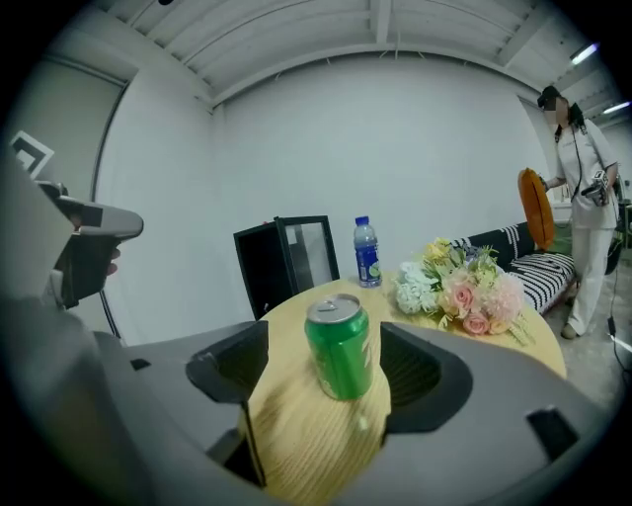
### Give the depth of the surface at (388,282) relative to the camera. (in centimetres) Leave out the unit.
42.1

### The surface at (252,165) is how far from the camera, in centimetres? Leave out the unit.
122.0

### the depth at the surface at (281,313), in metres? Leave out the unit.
0.366

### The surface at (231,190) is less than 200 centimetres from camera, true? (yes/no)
Yes

